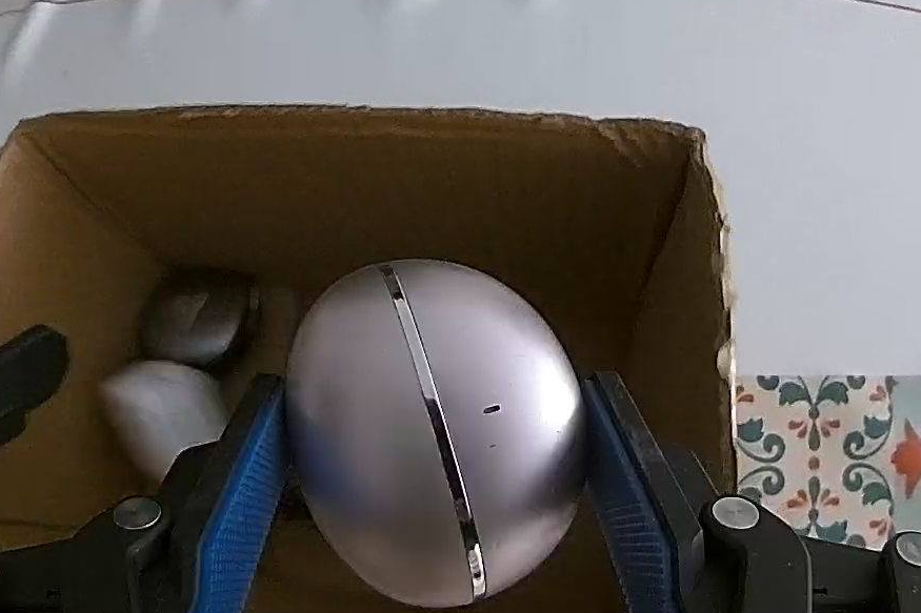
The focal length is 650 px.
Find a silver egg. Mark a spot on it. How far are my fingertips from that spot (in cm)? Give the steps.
Where the fingertips would meet: pixel (439, 402), depth: about 12.9 cm
Silver egg: pixel (433, 399), depth: about 9.5 cm
Ahead = object depth - fingertip depth = 9.5 - 12.9 = -3.4 cm
Right of the fingertips: about -0.1 cm
Down from the fingertips: about -1.0 cm
Straight-line distance = sqrt(ahead^2 + right^2 + down^2) = sqrt((-3.4)^2 + (-0.1)^2 + (-1.0)^2) = 3.5 cm
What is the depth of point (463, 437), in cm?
9.3
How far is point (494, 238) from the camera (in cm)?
22.2
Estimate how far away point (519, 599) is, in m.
0.23
